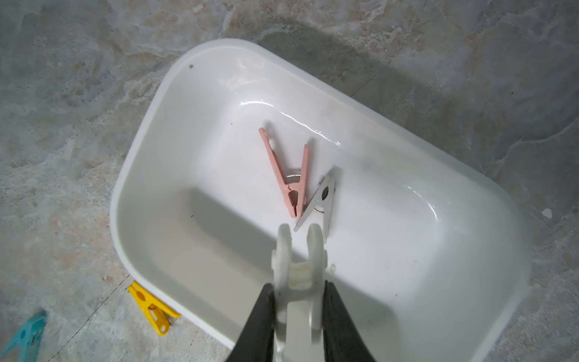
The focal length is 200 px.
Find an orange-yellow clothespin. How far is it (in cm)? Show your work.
Position in the image: (151, 306)
Endpoints: (127, 288), (169, 324)
Size in pixels = sqrt((169 - 127)^2 + (324 - 288)^2) = 55 px
True size: about 5.1 cm
Depth = focal length * true size / size in pixels = 200 * 5.1 / 55 = 18.5 cm
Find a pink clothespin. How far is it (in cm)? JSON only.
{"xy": [296, 186], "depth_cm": 17.4}
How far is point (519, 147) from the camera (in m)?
0.172
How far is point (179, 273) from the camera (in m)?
0.148
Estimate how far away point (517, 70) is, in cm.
17.0
